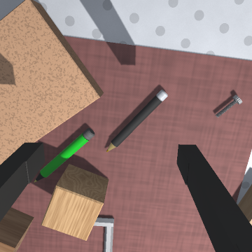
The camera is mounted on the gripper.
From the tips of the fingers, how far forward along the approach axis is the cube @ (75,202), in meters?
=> 0.037 meters
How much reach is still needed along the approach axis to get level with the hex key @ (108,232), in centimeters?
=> 7.1 centimeters
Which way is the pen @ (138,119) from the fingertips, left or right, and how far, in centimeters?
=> 2.1 centimeters right
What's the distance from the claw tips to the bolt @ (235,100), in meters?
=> 0.140 meters
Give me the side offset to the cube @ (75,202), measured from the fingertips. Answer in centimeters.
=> 3.7 centimeters left
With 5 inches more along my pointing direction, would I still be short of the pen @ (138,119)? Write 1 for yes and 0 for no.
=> 0
